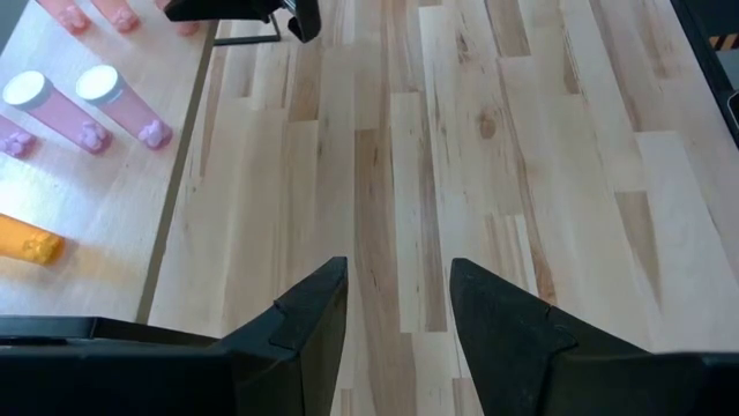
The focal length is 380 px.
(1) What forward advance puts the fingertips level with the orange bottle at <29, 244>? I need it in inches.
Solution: 5.3in
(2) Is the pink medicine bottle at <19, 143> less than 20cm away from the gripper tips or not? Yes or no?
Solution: no
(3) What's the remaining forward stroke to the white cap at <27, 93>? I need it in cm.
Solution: 14.2cm
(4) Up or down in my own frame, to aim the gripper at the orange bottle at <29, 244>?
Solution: down
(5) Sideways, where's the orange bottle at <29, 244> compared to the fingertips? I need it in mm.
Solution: left by 247mm
